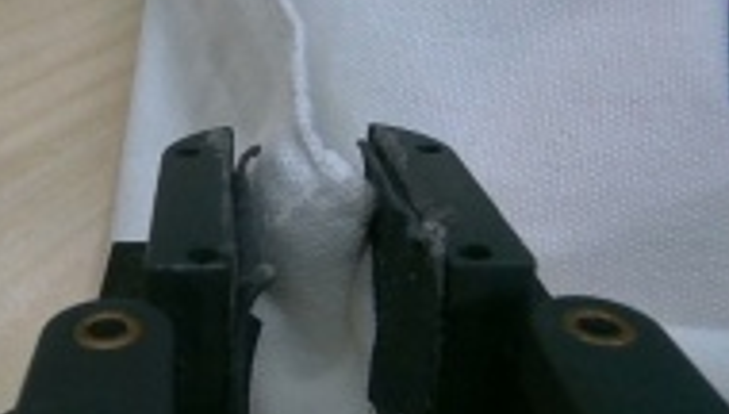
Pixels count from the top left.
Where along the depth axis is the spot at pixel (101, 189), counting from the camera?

6.2 in.

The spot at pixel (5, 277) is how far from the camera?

5.6 in.

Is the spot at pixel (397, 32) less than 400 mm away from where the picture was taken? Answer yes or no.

Yes.

